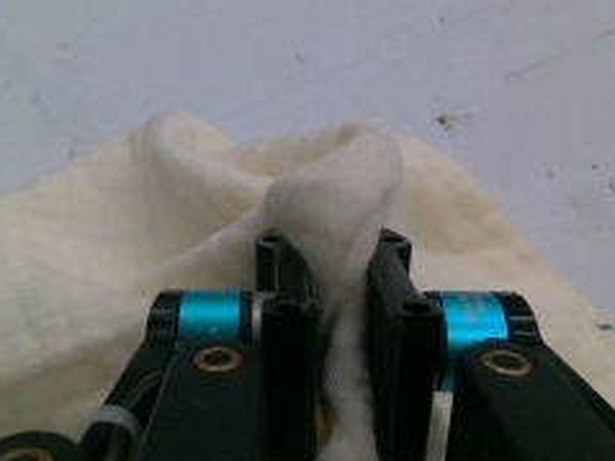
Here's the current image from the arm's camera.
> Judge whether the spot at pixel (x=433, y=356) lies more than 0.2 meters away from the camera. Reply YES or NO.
NO
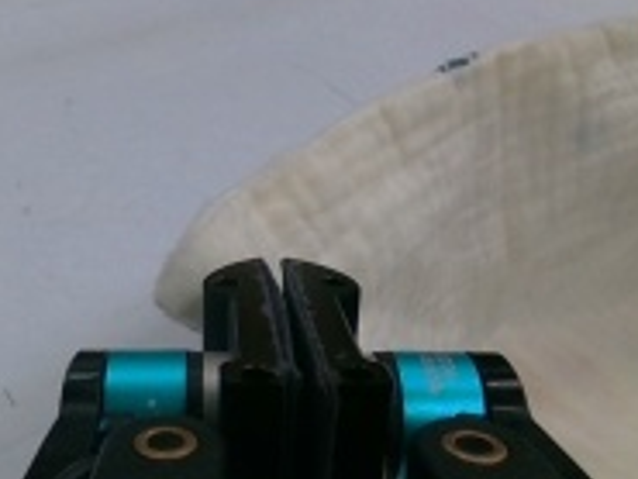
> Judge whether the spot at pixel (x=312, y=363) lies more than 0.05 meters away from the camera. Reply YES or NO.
YES
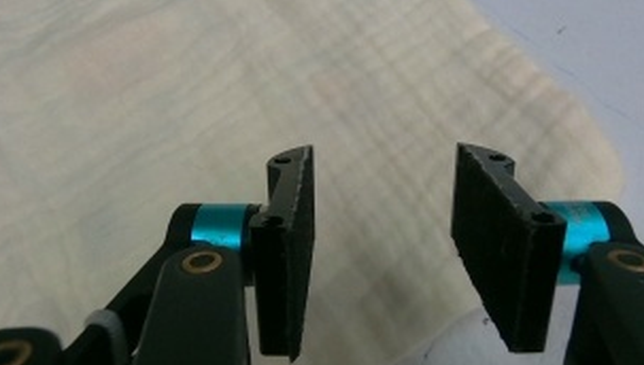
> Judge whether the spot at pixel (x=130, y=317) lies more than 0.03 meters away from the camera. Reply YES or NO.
YES
